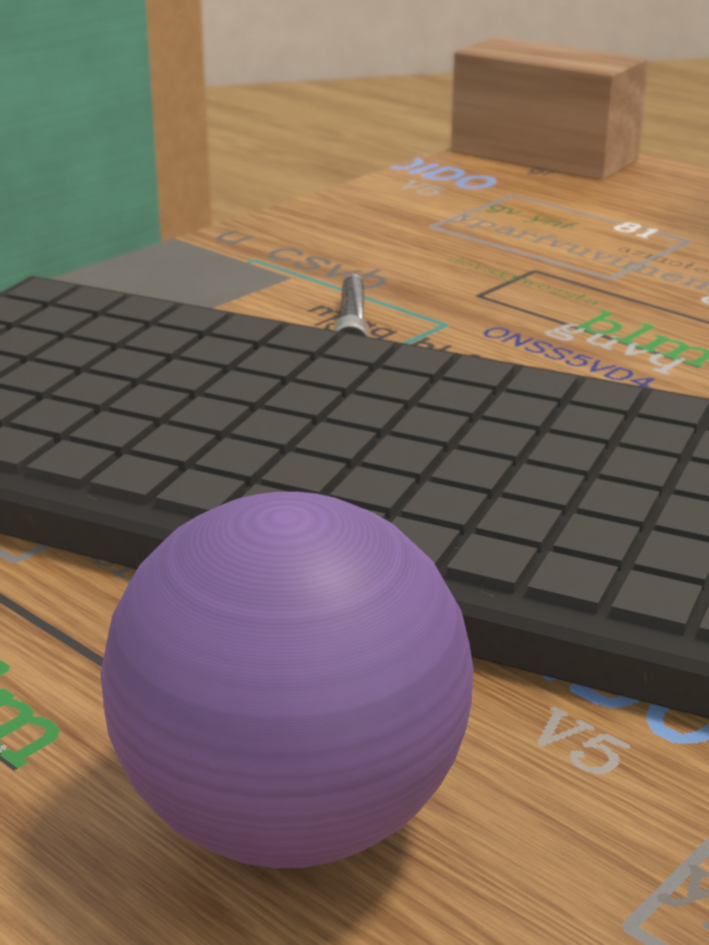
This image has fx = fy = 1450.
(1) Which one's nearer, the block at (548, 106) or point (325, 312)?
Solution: point (325, 312)
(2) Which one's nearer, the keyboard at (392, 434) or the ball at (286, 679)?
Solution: the ball
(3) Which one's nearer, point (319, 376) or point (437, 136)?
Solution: point (319, 376)
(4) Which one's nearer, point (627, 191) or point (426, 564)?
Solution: point (426, 564)
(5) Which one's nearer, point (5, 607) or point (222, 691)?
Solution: point (222, 691)
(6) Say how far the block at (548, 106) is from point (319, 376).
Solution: 10.8 inches
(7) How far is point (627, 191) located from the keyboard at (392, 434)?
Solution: 11.1 inches
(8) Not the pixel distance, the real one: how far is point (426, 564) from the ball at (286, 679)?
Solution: 1.5 inches
